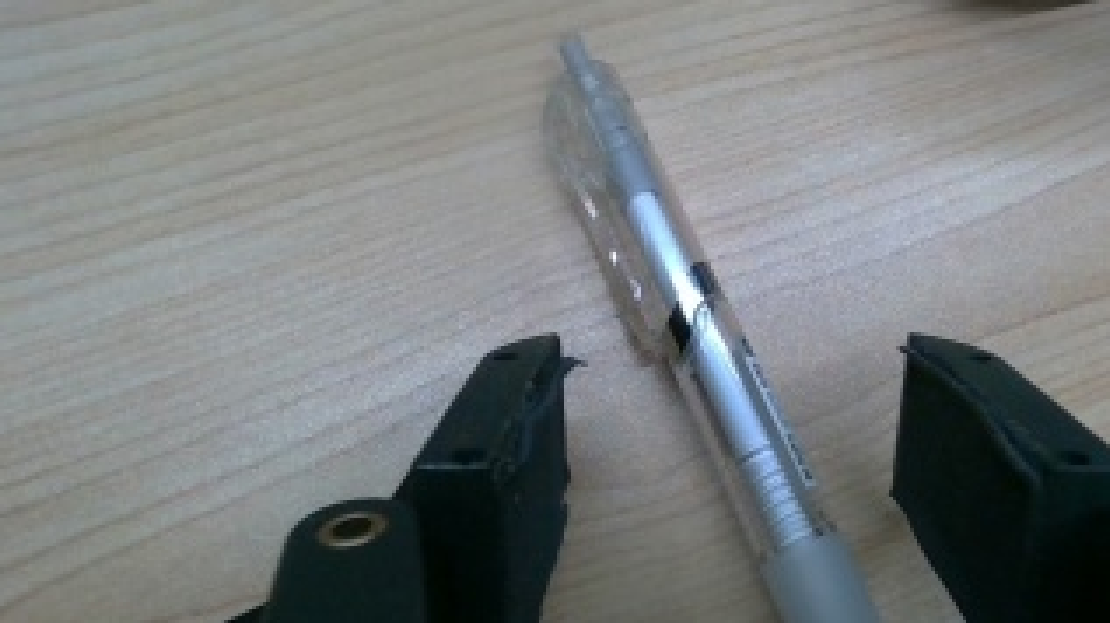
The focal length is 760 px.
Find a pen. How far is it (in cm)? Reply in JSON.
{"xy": [677, 306], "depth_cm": 11.4}
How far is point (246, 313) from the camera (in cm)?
11.7
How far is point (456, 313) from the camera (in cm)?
12.0
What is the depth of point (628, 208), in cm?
12.0
